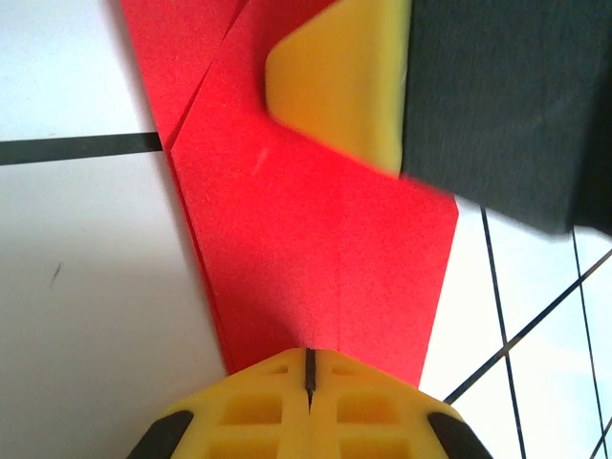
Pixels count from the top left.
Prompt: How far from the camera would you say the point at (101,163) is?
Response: It's roughly 7.2 centimetres from the lens.

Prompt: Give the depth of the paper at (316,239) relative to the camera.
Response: It's 10.3 centimetres away.

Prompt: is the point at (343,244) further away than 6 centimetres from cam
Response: yes

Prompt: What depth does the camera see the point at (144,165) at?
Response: The depth is 7.7 centimetres.

